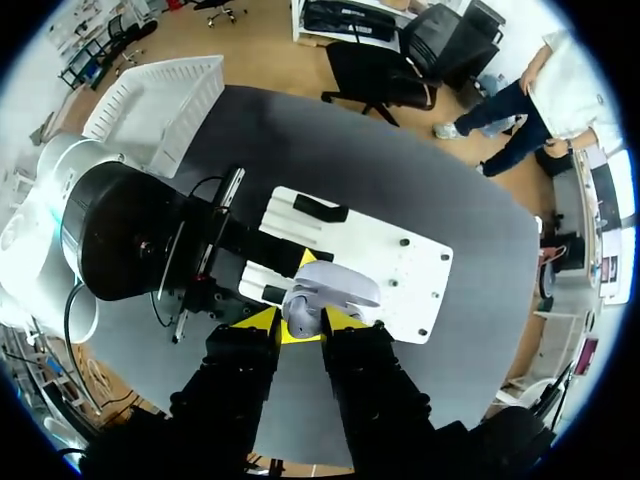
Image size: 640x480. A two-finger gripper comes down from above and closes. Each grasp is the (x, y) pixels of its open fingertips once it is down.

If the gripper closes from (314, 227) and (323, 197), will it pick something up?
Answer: Yes

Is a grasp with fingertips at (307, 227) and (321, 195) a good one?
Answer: Yes

